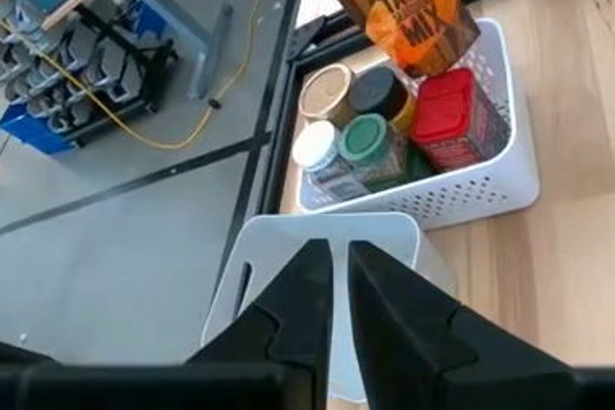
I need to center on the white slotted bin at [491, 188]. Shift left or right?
right
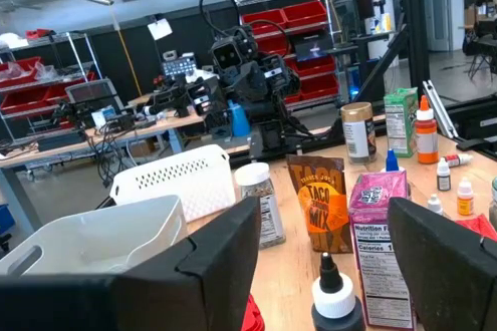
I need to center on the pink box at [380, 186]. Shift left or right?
right
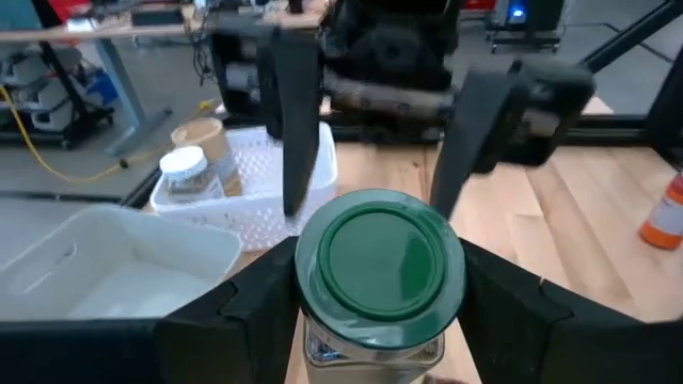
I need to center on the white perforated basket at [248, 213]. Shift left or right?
left
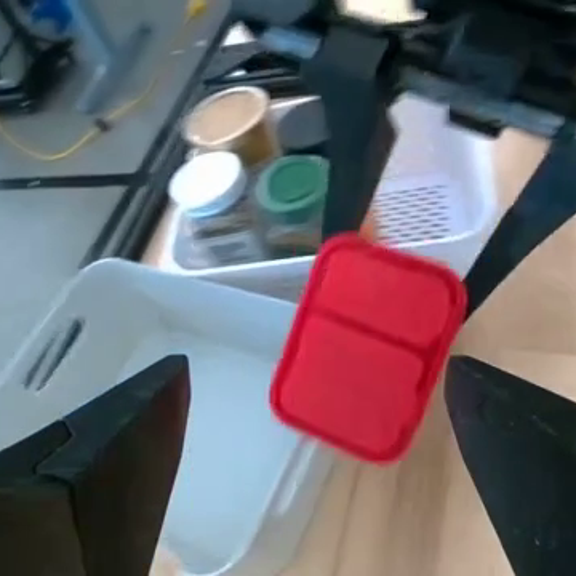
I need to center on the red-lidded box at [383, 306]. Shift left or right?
right
